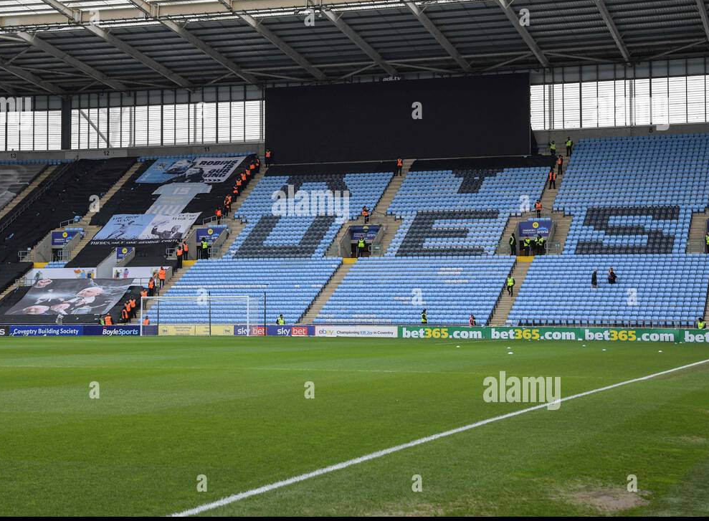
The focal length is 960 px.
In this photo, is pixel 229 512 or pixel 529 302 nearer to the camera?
pixel 229 512

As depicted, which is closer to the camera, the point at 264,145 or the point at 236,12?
the point at 236,12

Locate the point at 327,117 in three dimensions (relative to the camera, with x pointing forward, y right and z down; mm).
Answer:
(64403, -1784, -9592)

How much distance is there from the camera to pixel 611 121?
61748mm

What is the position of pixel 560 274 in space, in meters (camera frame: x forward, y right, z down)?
(50.73, 10.76, 0.70)

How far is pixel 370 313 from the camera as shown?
50357 mm

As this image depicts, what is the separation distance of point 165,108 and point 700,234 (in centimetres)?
3773

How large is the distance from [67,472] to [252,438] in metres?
2.77

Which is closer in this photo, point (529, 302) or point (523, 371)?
point (523, 371)

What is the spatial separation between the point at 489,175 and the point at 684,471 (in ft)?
173

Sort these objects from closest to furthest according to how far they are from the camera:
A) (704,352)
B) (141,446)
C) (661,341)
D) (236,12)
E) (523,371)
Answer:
1. (141,446)
2. (523,371)
3. (704,352)
4. (661,341)
5. (236,12)

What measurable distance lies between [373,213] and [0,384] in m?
43.0

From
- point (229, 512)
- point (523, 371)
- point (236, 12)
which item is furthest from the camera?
point (236, 12)

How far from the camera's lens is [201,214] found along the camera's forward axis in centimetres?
6258

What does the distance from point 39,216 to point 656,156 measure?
4040 cm

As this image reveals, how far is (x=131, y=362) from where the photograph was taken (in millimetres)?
25574

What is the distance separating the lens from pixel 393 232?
192 feet

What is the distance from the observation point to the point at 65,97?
229ft

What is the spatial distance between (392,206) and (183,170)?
1625 cm

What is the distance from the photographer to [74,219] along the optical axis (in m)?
64.4

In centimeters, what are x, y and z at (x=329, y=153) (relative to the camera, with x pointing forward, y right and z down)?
(6484, -170, -727)

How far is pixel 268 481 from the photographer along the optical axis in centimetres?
819

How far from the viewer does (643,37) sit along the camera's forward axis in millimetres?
55343
